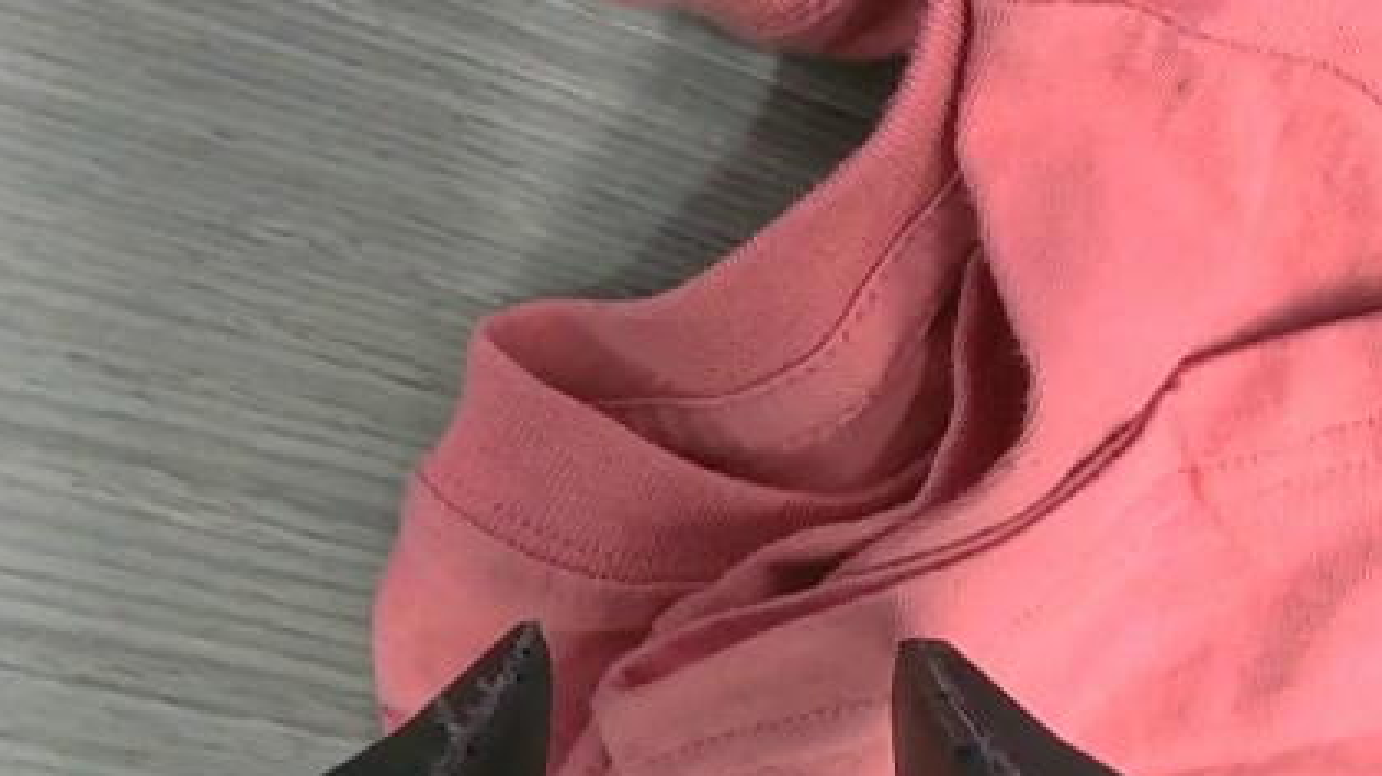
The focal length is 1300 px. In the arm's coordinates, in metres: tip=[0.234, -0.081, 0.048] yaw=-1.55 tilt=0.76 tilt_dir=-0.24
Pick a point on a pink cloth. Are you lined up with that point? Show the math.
Pink cloth: at (1278, 350)
Where the gripper would land, going straight down: (714, 647)
Error right in the image ≈ 0.076 m
Error up in the image ≈ 0.036 m
Image right, in the arm's axes = (cos(yaw), sin(yaw)) = (cos(-1.55), sin(-1.55)) = (0.021, -1.000)
Image up, in the arm's axes = (-sin(yaw), cos(yaw)) = (1.000, 0.021)
Move = error right · image right + error up · image up = 0.076 · (0.021, -1.000) + 0.036 · (1.000, 0.021) = (0.038, -0.075) m
New position = tip + move = (0.234, -0.081) + (0.038, -0.075) = (0.272, -0.156) m
Length of the move = √(0.038² + (-0.075)²) = 0.084 m
Lined up (within 0.02 m)? 0.084 ≥ 0.02, so no
